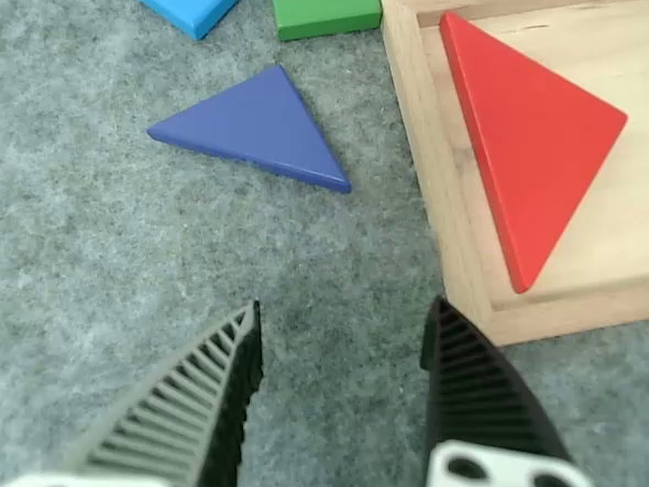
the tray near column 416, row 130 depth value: 12.8 cm
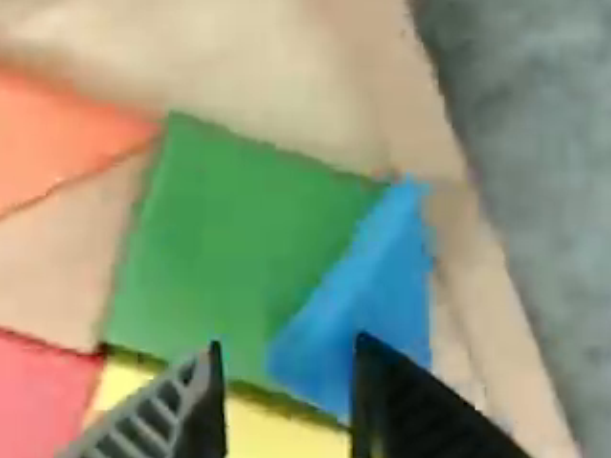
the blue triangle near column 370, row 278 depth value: 12.7 cm
